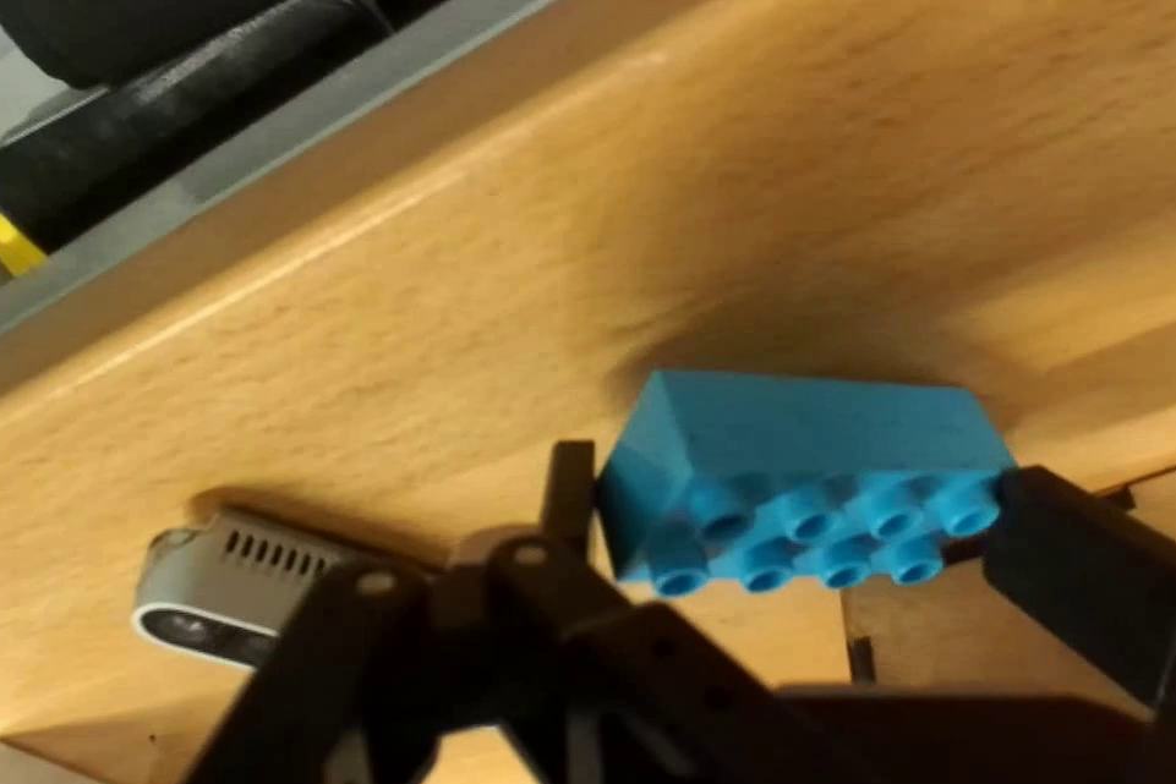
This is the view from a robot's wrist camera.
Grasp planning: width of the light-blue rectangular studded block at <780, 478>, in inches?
Around 1.3in across.
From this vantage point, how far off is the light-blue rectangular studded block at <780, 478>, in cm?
Around 13.3cm.
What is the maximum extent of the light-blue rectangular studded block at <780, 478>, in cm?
My estimate is 6.5cm.
